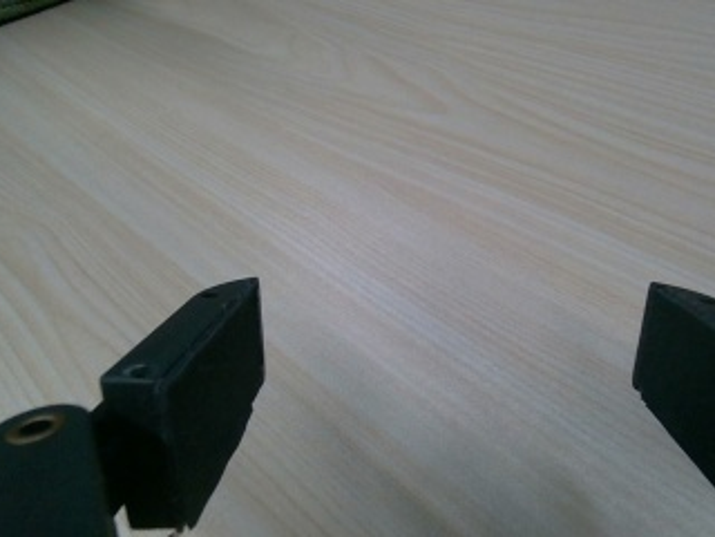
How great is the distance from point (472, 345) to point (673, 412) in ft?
0.225

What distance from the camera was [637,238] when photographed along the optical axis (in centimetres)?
16.1

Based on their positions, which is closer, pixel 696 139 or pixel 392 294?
pixel 392 294

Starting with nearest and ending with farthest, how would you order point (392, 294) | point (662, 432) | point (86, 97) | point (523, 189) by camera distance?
point (662, 432), point (392, 294), point (523, 189), point (86, 97)

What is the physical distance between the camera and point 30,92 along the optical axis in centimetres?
27.9

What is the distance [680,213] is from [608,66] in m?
0.104

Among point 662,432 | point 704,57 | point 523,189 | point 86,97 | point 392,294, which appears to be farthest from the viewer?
point 86,97

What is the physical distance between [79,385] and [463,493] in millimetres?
119

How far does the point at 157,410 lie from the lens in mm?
64

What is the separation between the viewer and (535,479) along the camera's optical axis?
0.118 metres

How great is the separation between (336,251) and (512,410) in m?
0.081

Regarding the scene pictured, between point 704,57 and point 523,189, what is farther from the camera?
point 704,57

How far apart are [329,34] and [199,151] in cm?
11.4

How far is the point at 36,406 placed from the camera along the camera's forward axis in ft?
0.503

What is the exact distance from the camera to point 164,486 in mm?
68

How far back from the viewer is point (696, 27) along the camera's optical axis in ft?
0.801

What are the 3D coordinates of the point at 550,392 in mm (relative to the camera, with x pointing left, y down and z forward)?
(-54, 35, 131)

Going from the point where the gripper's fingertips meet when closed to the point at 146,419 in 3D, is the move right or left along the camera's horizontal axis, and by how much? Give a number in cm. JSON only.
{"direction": "left", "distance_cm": 4.6}

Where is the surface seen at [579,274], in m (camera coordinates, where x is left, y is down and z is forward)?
(-0.074, 0.002, 0.155)

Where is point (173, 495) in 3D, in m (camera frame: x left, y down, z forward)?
(0.025, 0.031, 0.068)

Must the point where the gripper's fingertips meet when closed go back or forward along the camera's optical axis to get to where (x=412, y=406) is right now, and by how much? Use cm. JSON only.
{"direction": "forward", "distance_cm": 2.4}

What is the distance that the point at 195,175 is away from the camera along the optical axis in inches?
8.44

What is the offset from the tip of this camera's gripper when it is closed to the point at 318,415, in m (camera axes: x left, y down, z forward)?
(0.030, 0.035, 0.027)

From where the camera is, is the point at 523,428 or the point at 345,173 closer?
the point at 523,428

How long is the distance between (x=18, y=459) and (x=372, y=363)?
0.098 metres

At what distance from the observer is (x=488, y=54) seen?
24.9 cm

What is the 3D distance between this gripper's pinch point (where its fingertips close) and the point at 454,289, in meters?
0.049
